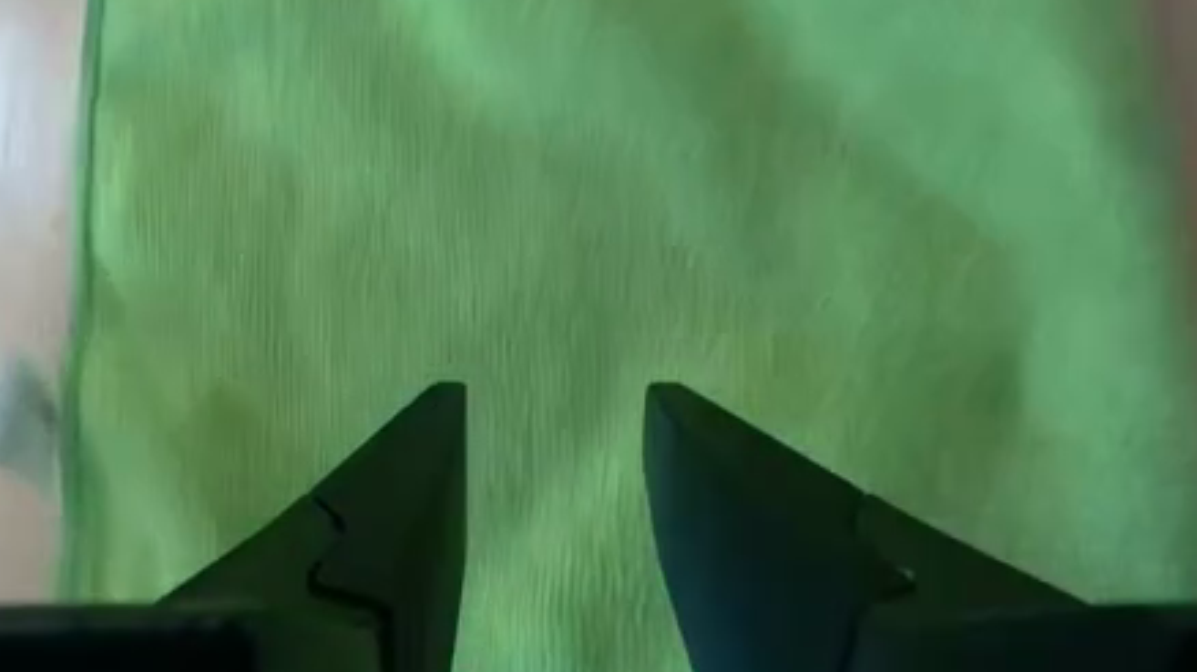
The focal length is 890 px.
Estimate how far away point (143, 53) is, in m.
0.196
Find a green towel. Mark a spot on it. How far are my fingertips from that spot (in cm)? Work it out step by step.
Where the fingertips would meet: pixel (569, 427), depth ≈ 11.0 cm
Green towel: pixel (618, 129), depth ≈ 16.0 cm
Ahead = object depth − fingertip depth = 16.0 − 11.0 = 5.0 cm
Right of the fingertips ≈ 1.4 cm
Down from the fingertips ≈ -4.5 cm
Distance = √(ahead² + right² + down²) = √(5.0² + 1.4² + (-4.5)²) = 6.9 cm
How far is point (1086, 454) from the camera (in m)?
0.130
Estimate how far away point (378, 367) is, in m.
0.166
